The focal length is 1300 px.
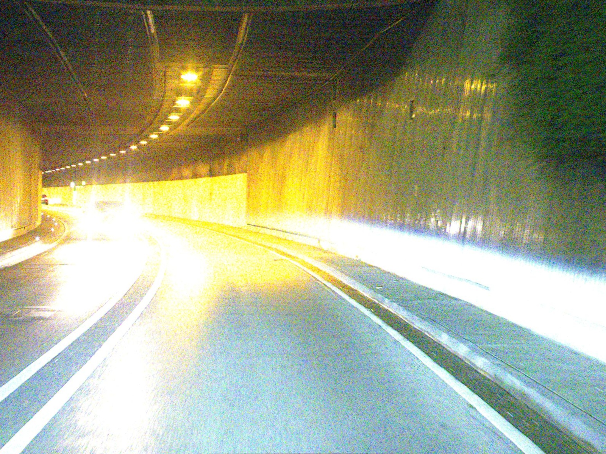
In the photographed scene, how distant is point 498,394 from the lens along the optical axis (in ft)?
35.0

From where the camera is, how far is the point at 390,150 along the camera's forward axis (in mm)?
26938

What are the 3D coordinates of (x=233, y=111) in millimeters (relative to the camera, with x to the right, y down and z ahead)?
(-2544, -4233, 47551)

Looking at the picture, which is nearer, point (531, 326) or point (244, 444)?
point (244, 444)

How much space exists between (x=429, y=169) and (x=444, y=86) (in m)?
1.82

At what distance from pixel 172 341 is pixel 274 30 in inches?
511

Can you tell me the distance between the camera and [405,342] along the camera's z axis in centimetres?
1456

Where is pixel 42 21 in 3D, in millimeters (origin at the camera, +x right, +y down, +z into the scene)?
(-5243, -4122, 26154)

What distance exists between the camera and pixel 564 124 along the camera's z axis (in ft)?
34.1

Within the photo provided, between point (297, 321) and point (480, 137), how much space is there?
358 cm

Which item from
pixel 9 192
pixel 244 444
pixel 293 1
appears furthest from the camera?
pixel 9 192

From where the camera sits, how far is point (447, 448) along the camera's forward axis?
8.17m

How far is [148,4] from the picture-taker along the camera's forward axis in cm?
2321

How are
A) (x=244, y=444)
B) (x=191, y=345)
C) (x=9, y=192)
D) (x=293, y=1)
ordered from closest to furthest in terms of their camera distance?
(x=244, y=444), (x=191, y=345), (x=293, y=1), (x=9, y=192)

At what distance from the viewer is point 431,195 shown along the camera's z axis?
71.3ft

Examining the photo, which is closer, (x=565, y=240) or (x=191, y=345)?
(x=565, y=240)

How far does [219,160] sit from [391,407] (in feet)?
222

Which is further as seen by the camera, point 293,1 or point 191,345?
point 293,1

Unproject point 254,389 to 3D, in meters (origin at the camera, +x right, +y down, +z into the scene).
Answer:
(-0.40, 1.34, 10.71)

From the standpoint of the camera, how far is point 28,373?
11.4 meters

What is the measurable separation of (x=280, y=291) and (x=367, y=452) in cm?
1451

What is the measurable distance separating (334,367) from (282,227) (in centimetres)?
3867

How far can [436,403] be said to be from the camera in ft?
33.3
